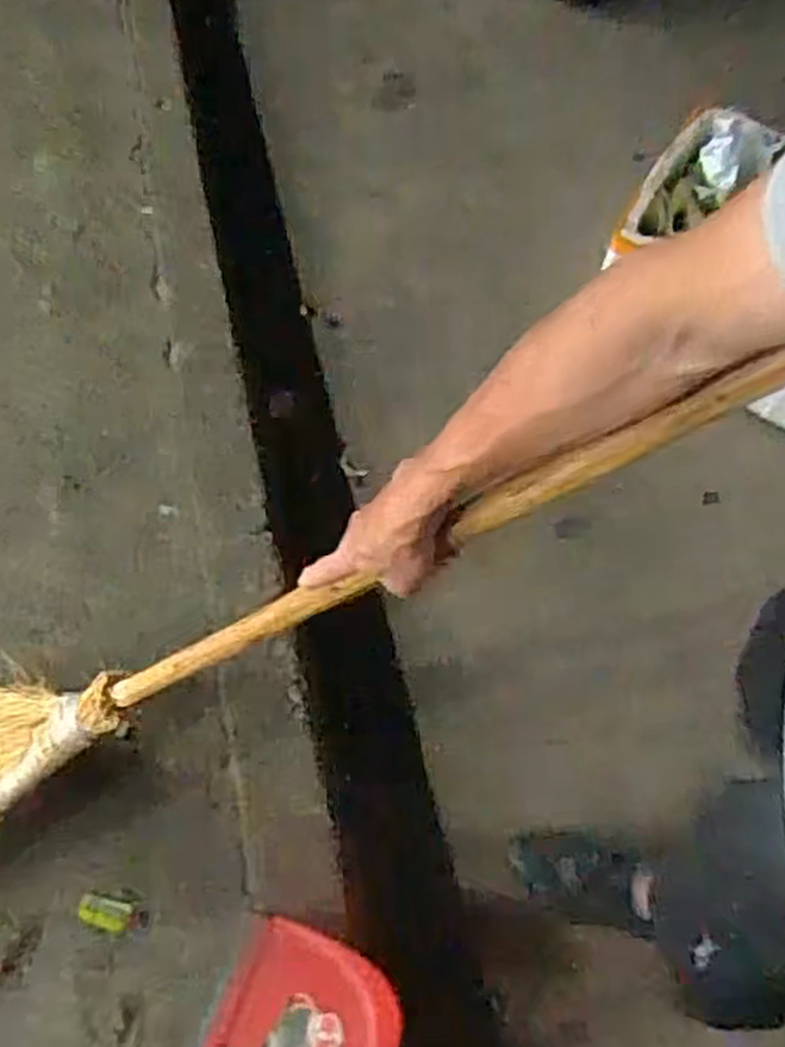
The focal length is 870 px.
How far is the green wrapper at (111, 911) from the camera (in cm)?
116.4
